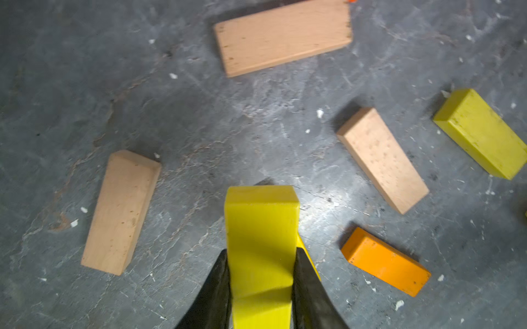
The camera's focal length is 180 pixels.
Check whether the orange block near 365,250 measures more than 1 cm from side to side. yes
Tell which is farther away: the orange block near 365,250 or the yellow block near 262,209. orange block
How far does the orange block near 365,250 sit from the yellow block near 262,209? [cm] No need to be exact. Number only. 14
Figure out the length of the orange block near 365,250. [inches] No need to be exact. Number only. 3
